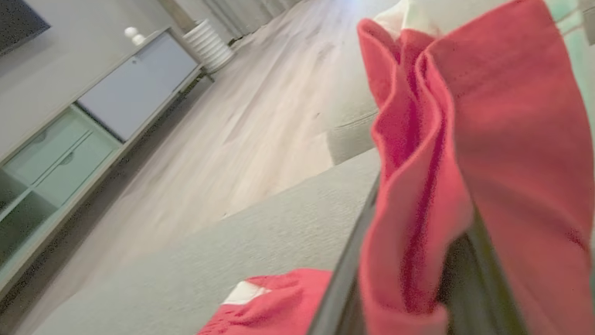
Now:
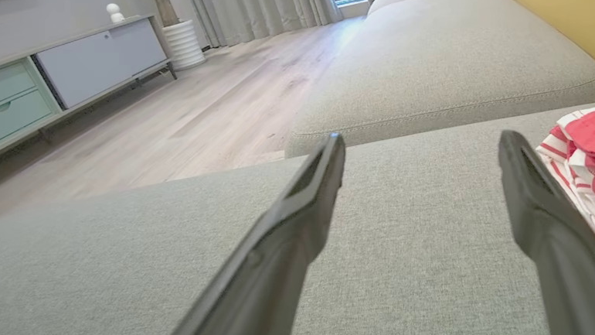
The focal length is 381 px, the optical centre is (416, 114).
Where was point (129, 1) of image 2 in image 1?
[144, 19]
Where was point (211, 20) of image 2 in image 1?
[225, 12]
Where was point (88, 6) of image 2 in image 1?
[108, 37]
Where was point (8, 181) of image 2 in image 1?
[100, 222]
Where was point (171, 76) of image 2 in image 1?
[209, 79]
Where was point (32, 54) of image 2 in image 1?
[75, 101]
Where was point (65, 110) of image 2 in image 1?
[124, 143]
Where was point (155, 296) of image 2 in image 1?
out of view
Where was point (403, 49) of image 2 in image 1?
out of view
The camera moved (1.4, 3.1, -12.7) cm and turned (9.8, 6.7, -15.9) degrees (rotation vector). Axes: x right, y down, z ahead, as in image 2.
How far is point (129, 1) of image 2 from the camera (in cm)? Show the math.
Match in image 1: (144, 19)
Lens distortion: too large to triangulate
Estimated depth ≈ 287.5 cm
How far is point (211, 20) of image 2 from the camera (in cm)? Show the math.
Match in image 1: (225, 12)
Lens distortion: small
Without the rotation = (225, 12) rotated by (-9.8, -6.7, 15.9) degrees = (204, 20)
Disparity in x = 204 - 211 = -7 px, too small to triangulate
Estimated depth ≈ 369.6 cm
